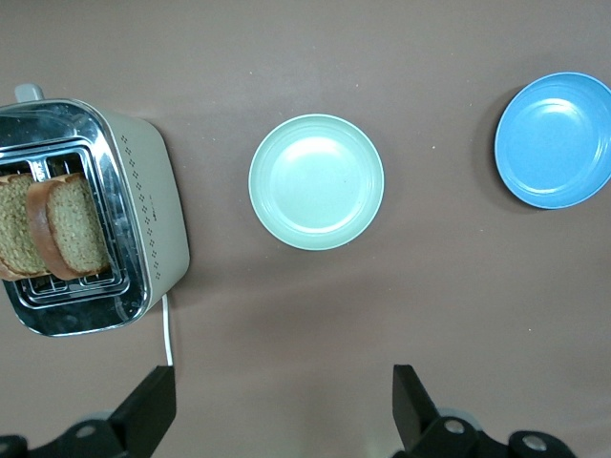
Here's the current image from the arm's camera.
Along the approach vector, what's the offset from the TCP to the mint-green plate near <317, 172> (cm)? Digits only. 40.4
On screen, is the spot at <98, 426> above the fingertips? no
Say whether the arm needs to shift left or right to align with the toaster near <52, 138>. left
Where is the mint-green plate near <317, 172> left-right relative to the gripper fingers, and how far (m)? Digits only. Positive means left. -0.023
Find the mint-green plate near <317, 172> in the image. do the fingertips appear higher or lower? lower
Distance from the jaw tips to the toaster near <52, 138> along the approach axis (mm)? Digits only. 213
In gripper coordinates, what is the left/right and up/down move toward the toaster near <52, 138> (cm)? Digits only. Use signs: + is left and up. [24.5, 13.8]
